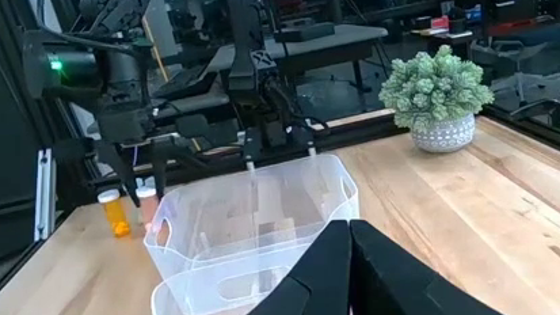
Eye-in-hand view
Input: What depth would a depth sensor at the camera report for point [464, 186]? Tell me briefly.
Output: Roughly 51.1 centimetres.
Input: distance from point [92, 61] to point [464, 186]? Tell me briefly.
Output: Estimated: 44.4 centimetres.
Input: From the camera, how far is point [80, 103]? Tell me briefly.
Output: About 49.1 centimetres from the camera.
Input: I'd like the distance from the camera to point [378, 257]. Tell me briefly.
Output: Depth: 8.1 centimetres.
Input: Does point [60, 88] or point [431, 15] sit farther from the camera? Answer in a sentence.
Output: That's point [431, 15].
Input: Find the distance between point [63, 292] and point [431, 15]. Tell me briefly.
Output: About 304.4 centimetres.
